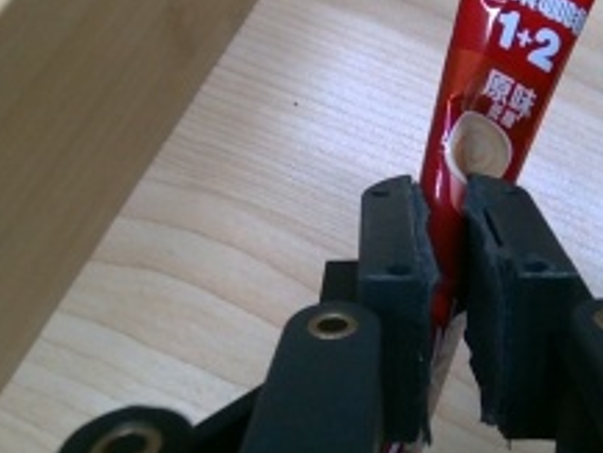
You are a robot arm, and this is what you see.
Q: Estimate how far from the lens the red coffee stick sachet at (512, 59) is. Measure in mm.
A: Approx. 89 millimeters.
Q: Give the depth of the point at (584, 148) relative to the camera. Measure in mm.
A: Approx. 170 millimeters.
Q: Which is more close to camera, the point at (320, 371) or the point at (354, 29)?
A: The point at (320, 371).
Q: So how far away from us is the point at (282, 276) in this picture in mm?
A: Approx. 173 millimeters.
